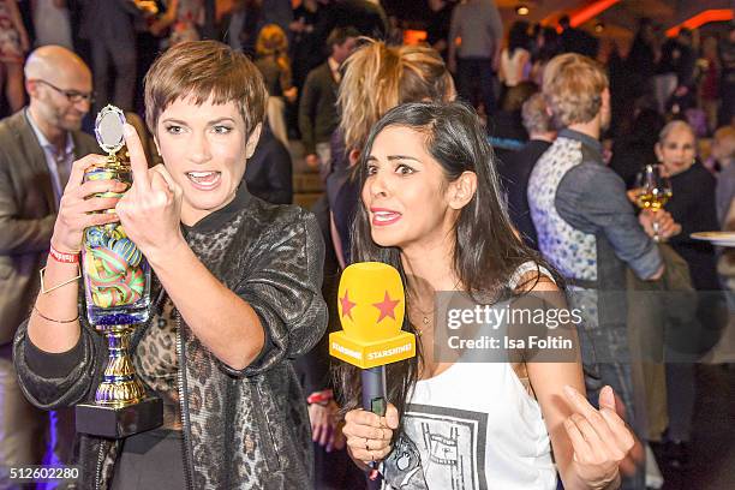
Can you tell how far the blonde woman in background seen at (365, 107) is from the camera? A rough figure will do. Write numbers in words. Two hundred forty-five centimetres.
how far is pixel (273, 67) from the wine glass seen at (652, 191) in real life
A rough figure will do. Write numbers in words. One hundred nine centimetres.
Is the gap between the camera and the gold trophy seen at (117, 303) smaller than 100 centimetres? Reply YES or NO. NO.
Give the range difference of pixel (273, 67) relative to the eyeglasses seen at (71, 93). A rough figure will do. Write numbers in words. One hundred centimetres.
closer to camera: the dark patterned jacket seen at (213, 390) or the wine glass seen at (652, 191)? The dark patterned jacket.
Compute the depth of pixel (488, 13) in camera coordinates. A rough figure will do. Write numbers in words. Three hundred twenty-one centimetres.
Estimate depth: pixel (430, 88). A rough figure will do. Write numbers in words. Two hundred forty-four centimetres.
